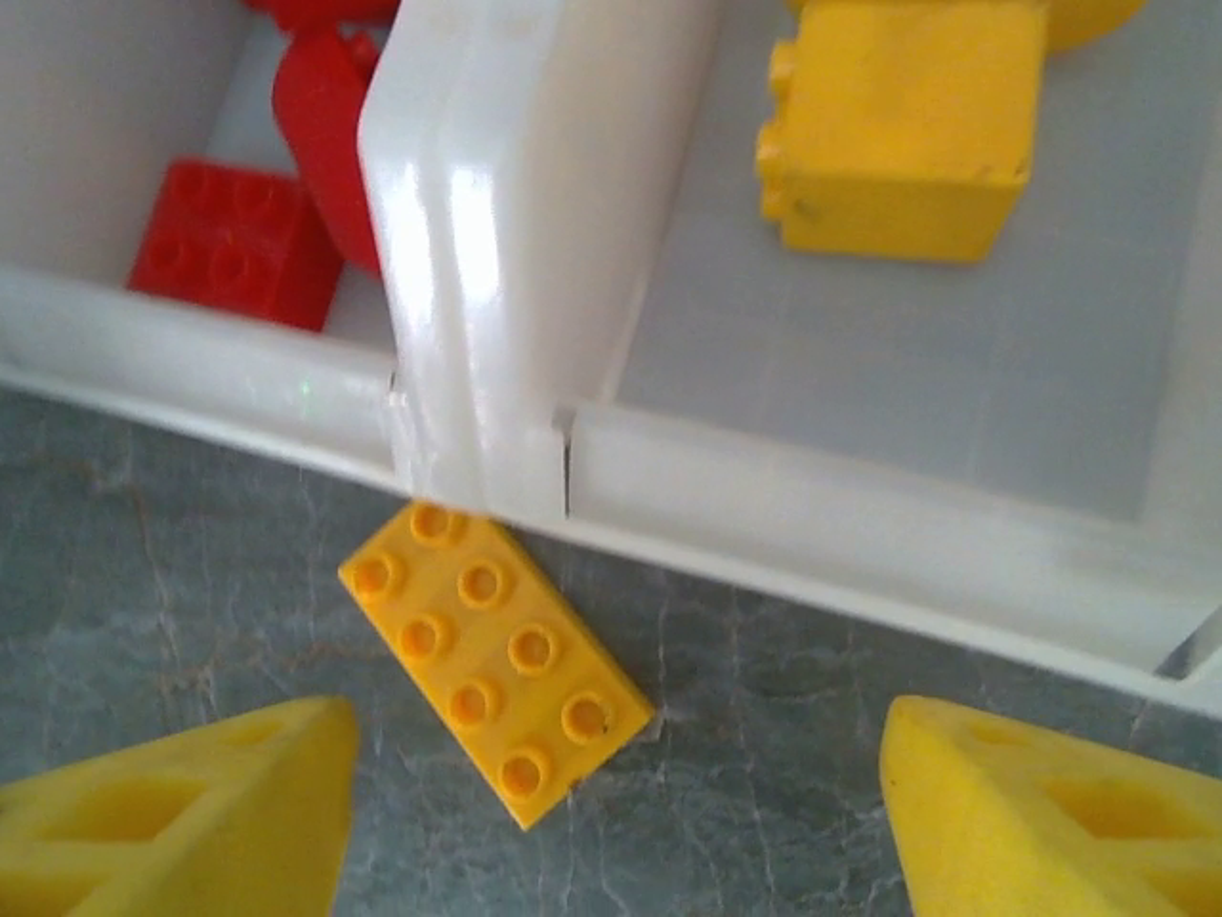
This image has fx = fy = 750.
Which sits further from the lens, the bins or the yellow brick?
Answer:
the yellow brick
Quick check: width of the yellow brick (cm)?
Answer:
3.3 cm
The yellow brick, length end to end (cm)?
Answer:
6.3 cm
